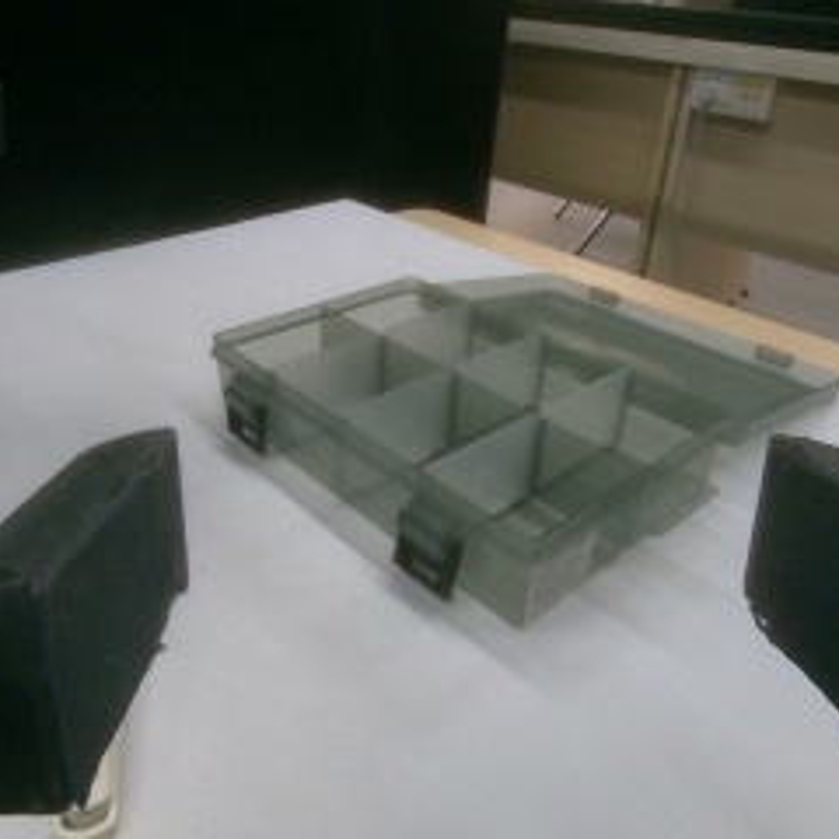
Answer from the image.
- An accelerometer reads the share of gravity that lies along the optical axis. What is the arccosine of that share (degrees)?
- 59 degrees
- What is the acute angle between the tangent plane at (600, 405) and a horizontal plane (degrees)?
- 88 degrees
